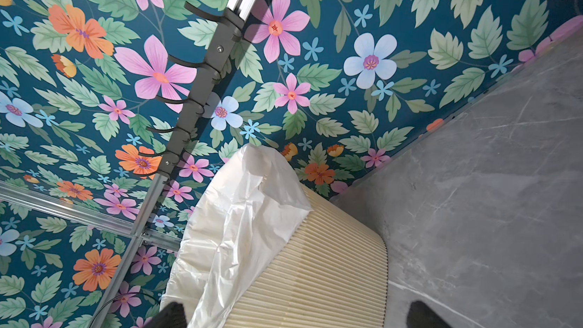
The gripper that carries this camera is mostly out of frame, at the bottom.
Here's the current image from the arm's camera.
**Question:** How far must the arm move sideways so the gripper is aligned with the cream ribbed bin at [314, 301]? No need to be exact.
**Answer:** 3 centimetres to the right

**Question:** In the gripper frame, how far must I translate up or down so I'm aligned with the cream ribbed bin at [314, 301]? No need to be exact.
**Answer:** 18 centimetres down

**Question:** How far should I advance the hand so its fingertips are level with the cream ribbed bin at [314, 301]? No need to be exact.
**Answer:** 15 centimetres

